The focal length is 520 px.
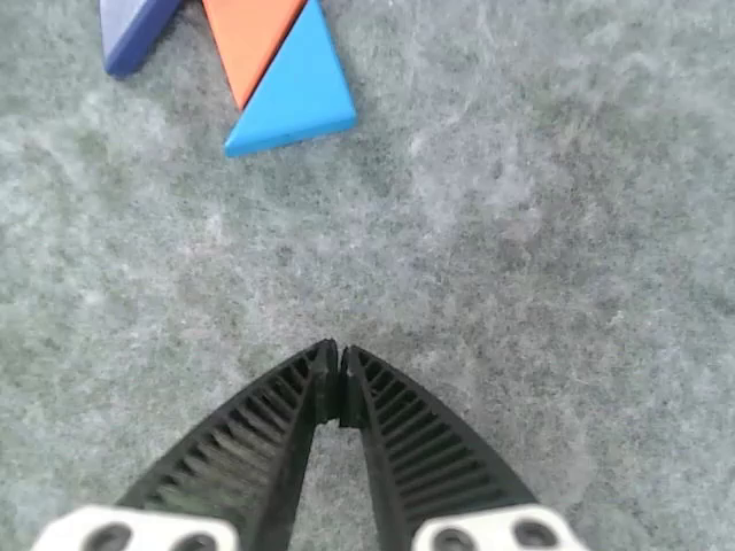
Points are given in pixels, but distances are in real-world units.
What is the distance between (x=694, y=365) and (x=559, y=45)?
3.84 inches

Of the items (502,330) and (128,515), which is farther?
(502,330)

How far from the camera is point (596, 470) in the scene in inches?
5.49

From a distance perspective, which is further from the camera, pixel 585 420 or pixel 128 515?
pixel 585 420

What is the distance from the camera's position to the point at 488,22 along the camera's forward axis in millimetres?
145

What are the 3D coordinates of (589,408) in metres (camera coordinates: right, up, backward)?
(0.057, -0.036, -0.140)

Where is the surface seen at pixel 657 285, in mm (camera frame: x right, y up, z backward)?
(78, -3, -145)

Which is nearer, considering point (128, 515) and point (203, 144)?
point (128, 515)

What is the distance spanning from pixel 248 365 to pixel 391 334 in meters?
0.037

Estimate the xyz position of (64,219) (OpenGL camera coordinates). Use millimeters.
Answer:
(-78, 14, -129)

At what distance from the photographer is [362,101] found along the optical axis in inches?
5.50

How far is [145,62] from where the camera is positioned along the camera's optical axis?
0.134 metres

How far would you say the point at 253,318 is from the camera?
0.132m

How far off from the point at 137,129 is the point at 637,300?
0.141 meters

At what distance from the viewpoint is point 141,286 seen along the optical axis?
0.427ft

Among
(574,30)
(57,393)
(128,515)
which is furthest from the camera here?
(574,30)

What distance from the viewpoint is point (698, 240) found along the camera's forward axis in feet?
0.485

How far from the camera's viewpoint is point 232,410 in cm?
10.1

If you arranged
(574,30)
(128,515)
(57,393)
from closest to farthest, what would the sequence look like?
1. (128,515)
2. (57,393)
3. (574,30)

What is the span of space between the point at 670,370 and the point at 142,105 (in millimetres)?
158

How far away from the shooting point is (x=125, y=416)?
12.8 centimetres

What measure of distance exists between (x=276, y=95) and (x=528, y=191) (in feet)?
0.235

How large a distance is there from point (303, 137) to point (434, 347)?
65 millimetres
